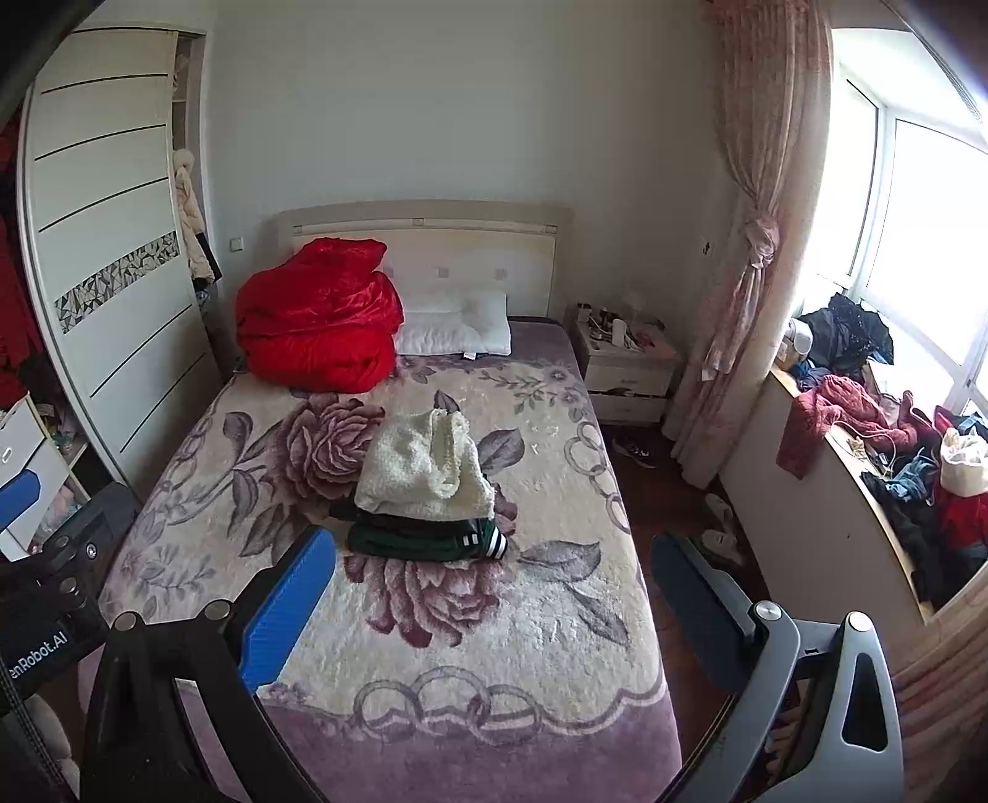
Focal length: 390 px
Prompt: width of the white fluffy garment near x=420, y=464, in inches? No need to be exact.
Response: Around 11 in

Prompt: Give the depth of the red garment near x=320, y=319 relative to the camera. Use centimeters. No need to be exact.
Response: Around 124 cm

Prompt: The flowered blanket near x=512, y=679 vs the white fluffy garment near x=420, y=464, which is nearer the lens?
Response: The flowered blanket

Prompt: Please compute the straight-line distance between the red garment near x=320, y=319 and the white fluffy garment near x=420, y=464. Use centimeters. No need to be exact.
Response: Around 71 cm

